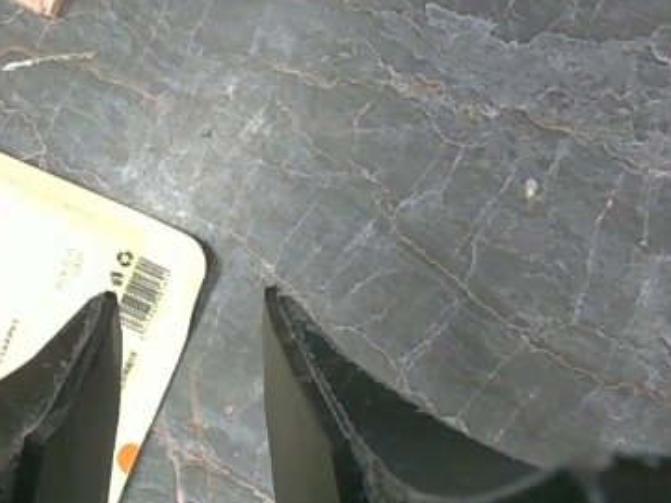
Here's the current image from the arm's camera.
Input: So which is further, the spot at (407, 477) or the spot at (538, 258)? Reply in plain English.
Output: Of the spot at (407, 477) and the spot at (538, 258), the one sitting further away is the spot at (538, 258).
Input: Find the distance between the spot at (77, 54) and the camera. Reply in plain English.
Output: The spot at (77, 54) has a depth from the camera of 25.2 centimeters.
Input: Looking at this photo, what's the depth of the spot at (259, 179)? Reply in plain English.
Output: From the lens, the spot at (259, 179) is about 24.4 centimeters away.
Input: Does the spot at (411, 210) sit beyond the 16 centimeters mark from the camera? Write 1 for yes and 0 for no.
Output: 1
Input: what is distance of the spot at (434, 385) to the camera
Reply in plain English.
Output: In this image, the depth of the spot at (434, 385) is roughly 23.8 centimeters.
Input: Along the viewing direction, how far away is the spot at (313, 299)? Reply in plain English.
Output: Seen from the camera, the spot at (313, 299) lies at a depth of 24.2 centimeters.
